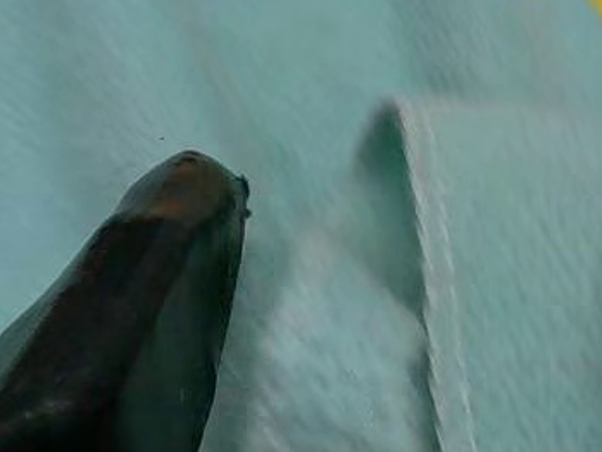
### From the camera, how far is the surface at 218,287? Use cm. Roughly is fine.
About 8 cm

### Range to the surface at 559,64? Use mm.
About 158 mm

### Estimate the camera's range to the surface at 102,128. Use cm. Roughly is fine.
About 13 cm

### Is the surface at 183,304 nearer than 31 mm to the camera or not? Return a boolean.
False

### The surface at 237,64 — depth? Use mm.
About 143 mm

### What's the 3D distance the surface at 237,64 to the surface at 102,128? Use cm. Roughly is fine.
About 3 cm

